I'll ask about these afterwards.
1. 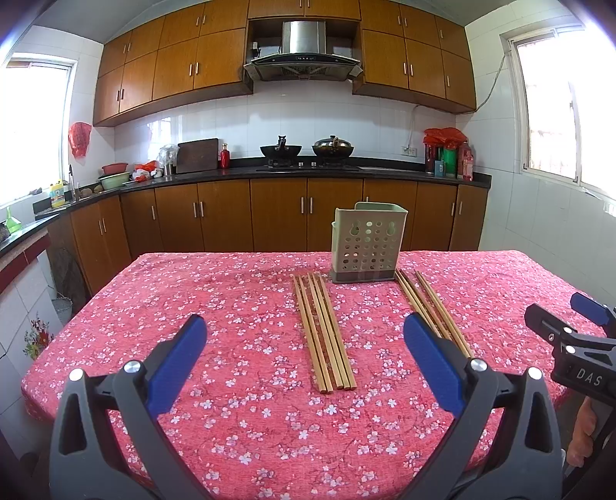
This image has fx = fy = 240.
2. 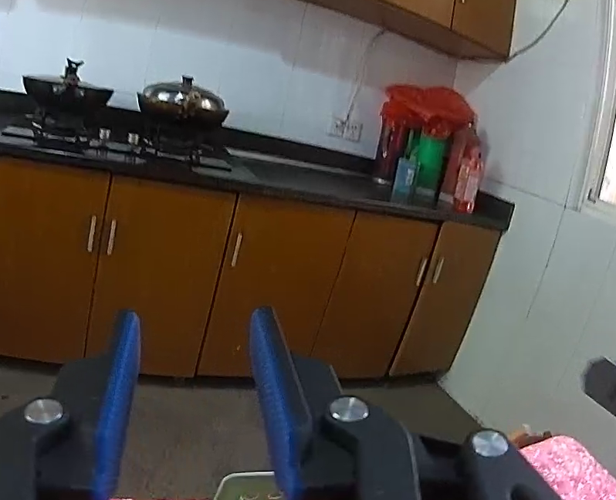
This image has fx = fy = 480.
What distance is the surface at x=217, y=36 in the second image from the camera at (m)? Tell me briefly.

Roughly 1.70m from the viewpoint.

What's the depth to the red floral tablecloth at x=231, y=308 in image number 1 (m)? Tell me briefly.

The camera is 0.35m from the red floral tablecloth at x=231, y=308 in image number 1.

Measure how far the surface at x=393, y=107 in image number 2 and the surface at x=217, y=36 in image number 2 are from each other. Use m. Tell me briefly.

Roughly 0.81m.

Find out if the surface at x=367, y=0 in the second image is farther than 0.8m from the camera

yes

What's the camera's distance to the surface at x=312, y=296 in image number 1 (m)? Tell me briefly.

About 0.39m.

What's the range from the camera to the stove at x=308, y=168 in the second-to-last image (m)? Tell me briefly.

I'd say 1.55m.

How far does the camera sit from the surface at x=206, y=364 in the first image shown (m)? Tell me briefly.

Estimated at 0.24m.

